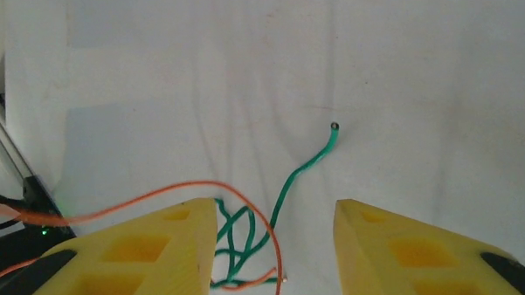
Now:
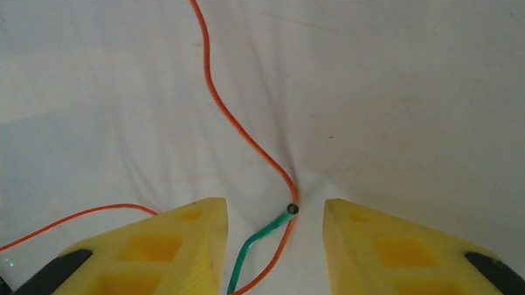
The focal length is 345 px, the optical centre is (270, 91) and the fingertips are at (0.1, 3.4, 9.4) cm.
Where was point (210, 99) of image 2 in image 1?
[273, 58]
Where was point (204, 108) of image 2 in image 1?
[268, 65]
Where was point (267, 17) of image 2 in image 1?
out of view
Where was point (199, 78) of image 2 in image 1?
[267, 41]
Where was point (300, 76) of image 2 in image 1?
[346, 37]
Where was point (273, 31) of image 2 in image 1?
[328, 3]
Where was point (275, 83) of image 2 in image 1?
[326, 43]
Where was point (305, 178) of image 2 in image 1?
[345, 117]
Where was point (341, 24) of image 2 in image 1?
out of view
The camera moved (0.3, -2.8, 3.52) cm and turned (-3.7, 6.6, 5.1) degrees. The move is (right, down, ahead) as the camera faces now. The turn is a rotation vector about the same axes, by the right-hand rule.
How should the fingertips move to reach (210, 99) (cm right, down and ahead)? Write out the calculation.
Match in image 1: (273, 58)
Lens distortion: small
Without the rotation = (273, 58) rotated by (3.7, -6.6, -5.1) degrees = (229, 37)
Parallax in y = 37 - 99 = -62 px
Pixels from centre = 37 - 91 = -54 px
Depth = (focal length * move down - pixels from centre * move ahead) / parallax = (345 * (-2.8) - (-54) * 3.52) / (-62) = (-966 - (-190.08)) / (-62) = -775.92 / (-62) = 12.5 cm
Right of the camera = (x - centre x) * depth / focal length = (210 - 270) * 12.5 / 345 = -2.2 cm
Down from the camera = (y - centre y) * depth / focal length = (99 - 91) * 12.5 / 345 = 0.3 cm
From the fingertips = (right, down, depth) - fingertips = (-2.2, 0.3, 12.5) - (0.1, 3.4, 9.4) = (-2.3, -3.1, 3.1) cm
Between the fingers? no
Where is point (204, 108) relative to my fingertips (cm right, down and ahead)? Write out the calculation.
Match in image 1: (268, 65)
Lens distortion: small
Without the rotation = (268, 65) rotated by (3.7, -6.6, -5.1) degrees = (225, 44)
Parallax in y = 44 - 108 = -64 px
Pixels from centre = 44 - 91 = -47 px
Depth = (focal length * move down - pixels from centre * move ahead) / parallax = (345 * (-2.8) - (-47) * 3.52) / (-64) = (-966 - (-165.44)) / (-64) = -800.56 / (-64) = 12.5 cm
Right of the camera = (x - centre x) * depth / focal length = (204 - 270) * 12.5 / 345 = -2.4 cm
Down from the camera = (y - centre y) * depth / focal length = (108 - 91) * 12.5 / 345 = 0.6 cm
From the fingertips = (right, down, depth) - fingertips = (-2.4, 0.6, 12.5) - (0.1, 3.4, 9.4) = (-2.5, -2.8, 3.1) cm
Between the fingers? no
